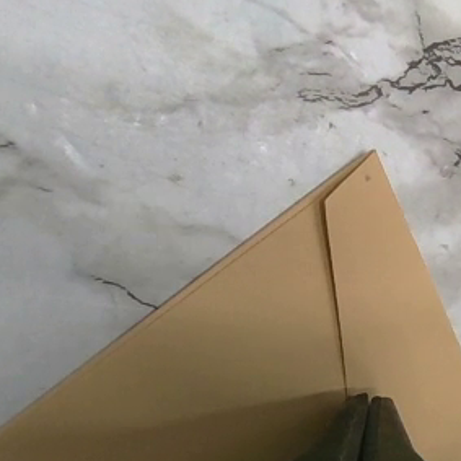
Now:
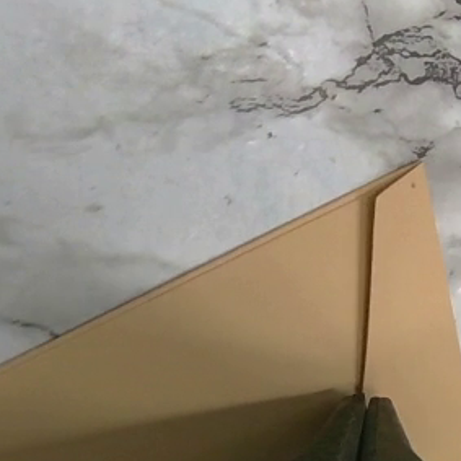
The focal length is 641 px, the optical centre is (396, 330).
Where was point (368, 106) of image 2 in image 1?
[417, 107]
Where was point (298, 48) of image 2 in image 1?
[359, 48]
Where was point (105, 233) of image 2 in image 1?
[182, 203]
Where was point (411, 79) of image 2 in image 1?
[455, 85]
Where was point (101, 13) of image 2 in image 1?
[194, 2]
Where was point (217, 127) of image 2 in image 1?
[285, 114]
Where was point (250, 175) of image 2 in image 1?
[311, 160]
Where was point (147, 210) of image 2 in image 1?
[220, 185]
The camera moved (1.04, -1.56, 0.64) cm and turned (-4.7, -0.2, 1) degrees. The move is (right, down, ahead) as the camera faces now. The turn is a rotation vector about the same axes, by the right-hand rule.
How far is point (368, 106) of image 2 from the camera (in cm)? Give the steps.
In image 1: (417, 107)
Lens distortion: small
Corrected for the turn = (417, 107) rotated by (4.7, 0.2, -1) degrees = (415, 46)
Disparity in y = 46 - 106 = -60 px
Pixels from centre = 46 - 330 = -284 px
Depth = (focal length * move down - pixels from centre * move ahead) / disparity = (641 * (-1.56) - (-284) * 0.64) / (-60) = (-999.96 - (-181.76)) / (-60) = -818.2 / (-60) = 13.6 cm
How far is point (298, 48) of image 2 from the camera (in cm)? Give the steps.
In image 1: (359, 48)
Lens distortion: small
Corrected for the turn = (359, 48) rotated by (4.7, 0.2, -1) degrees = (354, -16)
Disparity in y = -16 - 48 = -64 px
Pixels from centre = -16 - 330 = -346 px
Depth = (focal length * move down - pixels from centre * move ahead) / disparity = (641 * (-1.56) - (-346) * 0.64) / (-64) = (-999.96 - (-221.44)) / (-64) = -778.52 / (-64) = 12.2 cm
